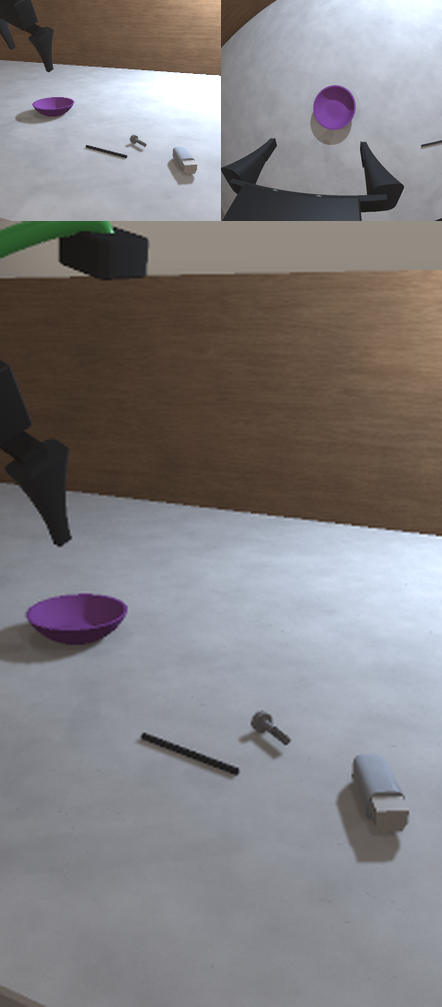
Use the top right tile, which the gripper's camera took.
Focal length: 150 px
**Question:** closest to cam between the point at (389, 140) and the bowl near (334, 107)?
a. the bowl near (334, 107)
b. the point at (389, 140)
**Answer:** b.

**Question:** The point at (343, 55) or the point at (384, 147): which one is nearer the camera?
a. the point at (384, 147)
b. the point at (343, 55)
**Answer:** a.

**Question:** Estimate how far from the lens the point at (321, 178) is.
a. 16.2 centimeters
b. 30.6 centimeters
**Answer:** b.

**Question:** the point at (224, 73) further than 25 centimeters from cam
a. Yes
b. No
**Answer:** a.

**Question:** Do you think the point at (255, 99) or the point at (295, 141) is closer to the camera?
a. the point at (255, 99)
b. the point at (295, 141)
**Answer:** b.

